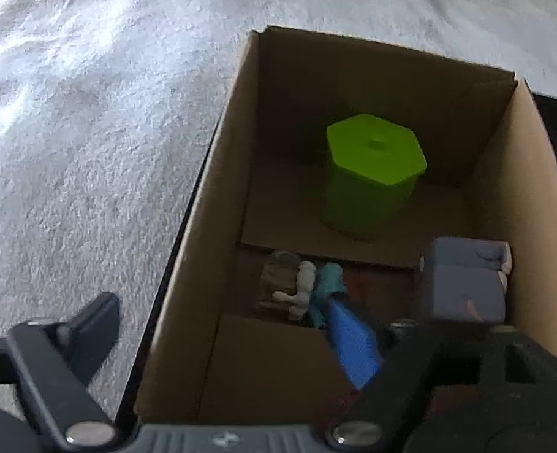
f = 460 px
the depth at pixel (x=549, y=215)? 6.3 in
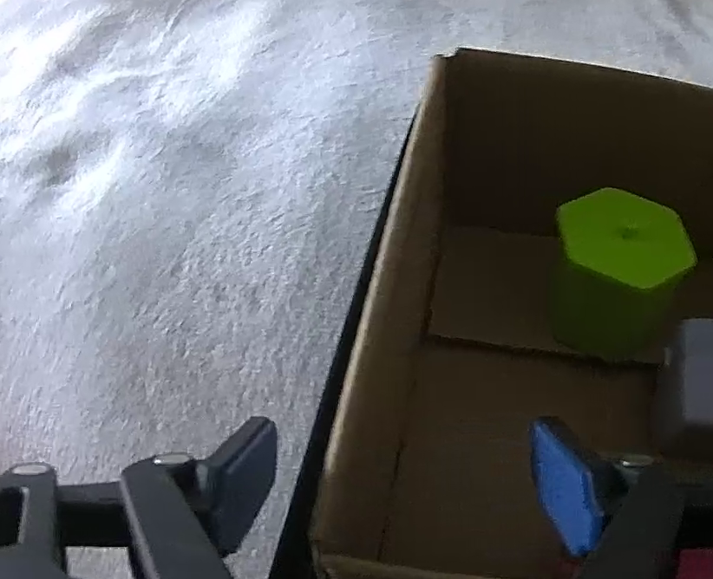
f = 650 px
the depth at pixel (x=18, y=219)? 13.5 in
